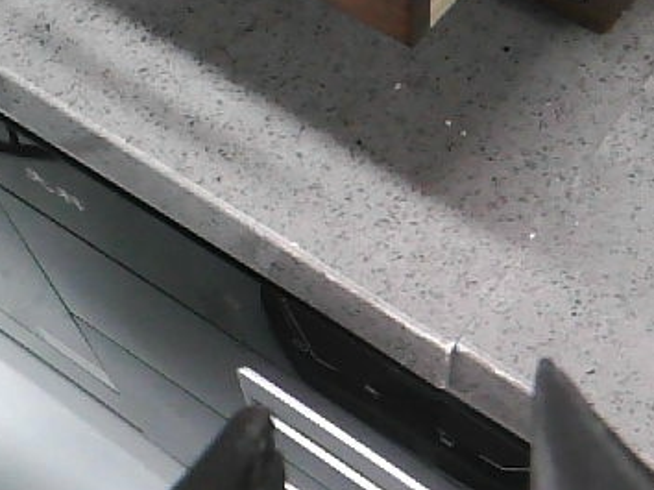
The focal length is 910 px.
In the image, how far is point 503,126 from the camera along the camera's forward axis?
1.261 feet

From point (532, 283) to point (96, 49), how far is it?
0.728 feet

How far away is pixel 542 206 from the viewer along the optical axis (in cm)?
36.3

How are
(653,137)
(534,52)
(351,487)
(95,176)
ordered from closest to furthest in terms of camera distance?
1. (653,137)
2. (534,52)
3. (95,176)
4. (351,487)

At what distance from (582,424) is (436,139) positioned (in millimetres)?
290

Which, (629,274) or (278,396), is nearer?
(629,274)

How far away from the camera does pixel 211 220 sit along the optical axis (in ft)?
1.276

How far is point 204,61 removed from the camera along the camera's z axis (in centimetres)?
41.2

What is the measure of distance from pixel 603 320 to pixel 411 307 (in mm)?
72

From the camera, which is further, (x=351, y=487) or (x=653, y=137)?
(x=351, y=487)

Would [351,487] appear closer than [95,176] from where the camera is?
No

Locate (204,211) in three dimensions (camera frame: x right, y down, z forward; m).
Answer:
(-0.051, -0.014, 0.386)

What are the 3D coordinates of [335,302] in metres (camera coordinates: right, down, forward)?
(0.003, 0.023, 0.368)

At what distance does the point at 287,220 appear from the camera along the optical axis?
1.205 ft

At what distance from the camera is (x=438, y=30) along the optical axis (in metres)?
0.414

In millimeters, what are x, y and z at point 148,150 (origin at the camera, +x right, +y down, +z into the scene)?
(-74, -40, 388)

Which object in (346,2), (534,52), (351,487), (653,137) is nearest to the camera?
(346,2)

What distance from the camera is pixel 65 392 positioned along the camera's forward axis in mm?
1355

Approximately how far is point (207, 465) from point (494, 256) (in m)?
0.268

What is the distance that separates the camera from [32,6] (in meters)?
0.433

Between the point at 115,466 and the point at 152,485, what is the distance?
2.35 inches

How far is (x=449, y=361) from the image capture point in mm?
342

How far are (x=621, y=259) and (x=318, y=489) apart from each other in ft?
1.272
